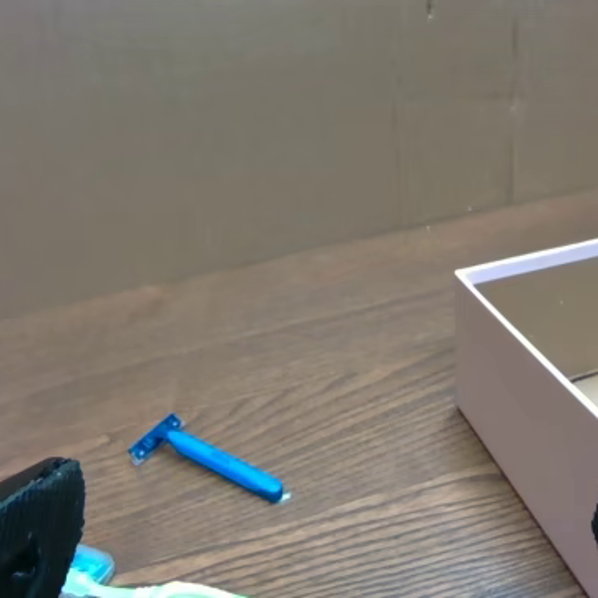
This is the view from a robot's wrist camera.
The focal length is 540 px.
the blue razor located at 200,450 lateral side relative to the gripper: Left.
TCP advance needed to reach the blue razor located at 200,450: 19.1 cm.
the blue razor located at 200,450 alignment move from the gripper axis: Left by 8.6 cm, then down by 16.1 cm.
